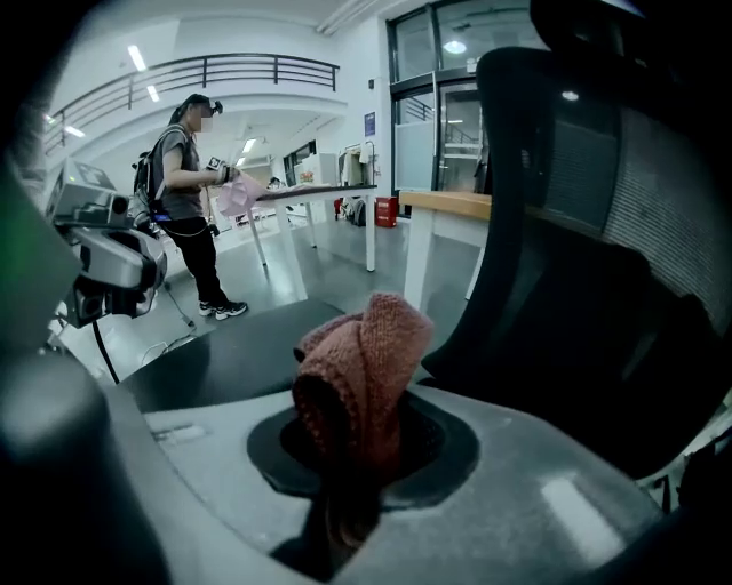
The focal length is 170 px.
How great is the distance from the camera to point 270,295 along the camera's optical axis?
1.341 m

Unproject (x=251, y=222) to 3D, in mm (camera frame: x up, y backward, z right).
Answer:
(780, -1523, -1213)

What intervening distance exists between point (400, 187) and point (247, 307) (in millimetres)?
3181

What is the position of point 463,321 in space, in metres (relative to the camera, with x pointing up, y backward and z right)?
(-0.030, -0.198, 0.119)

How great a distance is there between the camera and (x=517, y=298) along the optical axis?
0.153 meters

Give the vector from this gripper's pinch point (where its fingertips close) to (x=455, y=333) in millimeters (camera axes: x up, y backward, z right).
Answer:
(6, -104, 122)

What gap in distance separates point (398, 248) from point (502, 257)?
1.995 metres

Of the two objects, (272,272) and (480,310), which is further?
(272,272)

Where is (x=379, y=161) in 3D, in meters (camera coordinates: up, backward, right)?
(2.396, -2.605, 0.197)

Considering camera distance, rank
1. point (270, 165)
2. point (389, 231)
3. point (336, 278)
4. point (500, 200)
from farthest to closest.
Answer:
point (270, 165) → point (389, 231) → point (336, 278) → point (500, 200)

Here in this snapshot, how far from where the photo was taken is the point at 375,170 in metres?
2.706

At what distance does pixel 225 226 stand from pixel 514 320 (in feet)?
19.568

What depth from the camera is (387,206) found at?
2701mm

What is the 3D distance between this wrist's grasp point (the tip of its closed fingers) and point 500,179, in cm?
23.7

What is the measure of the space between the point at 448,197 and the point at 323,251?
198.6 centimetres

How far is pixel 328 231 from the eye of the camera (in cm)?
283.2

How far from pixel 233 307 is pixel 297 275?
0.641 metres

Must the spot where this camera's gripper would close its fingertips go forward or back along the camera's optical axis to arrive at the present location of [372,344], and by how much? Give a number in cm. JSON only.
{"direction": "back", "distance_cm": 3.4}

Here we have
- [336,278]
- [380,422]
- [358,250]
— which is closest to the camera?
[380,422]

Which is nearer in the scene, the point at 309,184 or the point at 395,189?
the point at 309,184

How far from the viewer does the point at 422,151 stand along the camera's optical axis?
7.547 ft

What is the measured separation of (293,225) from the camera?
11.621ft

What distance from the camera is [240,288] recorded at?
1.460 metres

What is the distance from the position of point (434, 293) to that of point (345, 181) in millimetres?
2835

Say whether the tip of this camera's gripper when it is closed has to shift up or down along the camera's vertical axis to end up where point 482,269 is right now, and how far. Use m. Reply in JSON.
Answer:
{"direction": "up", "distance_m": 0.085}

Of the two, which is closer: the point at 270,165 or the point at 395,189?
the point at 395,189

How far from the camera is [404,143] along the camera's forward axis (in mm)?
2434
